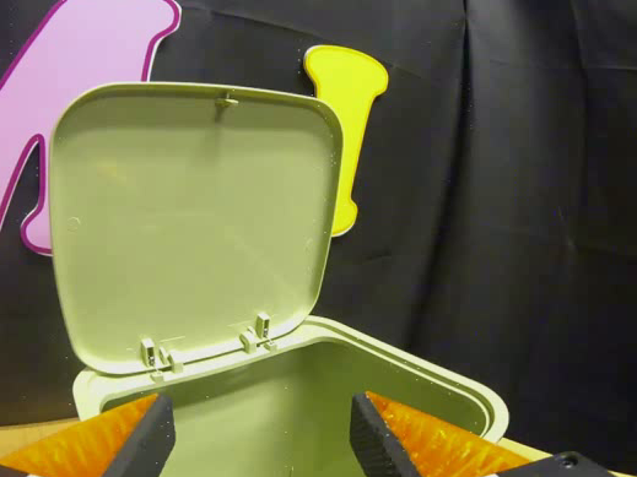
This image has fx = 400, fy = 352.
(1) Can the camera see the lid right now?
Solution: Yes
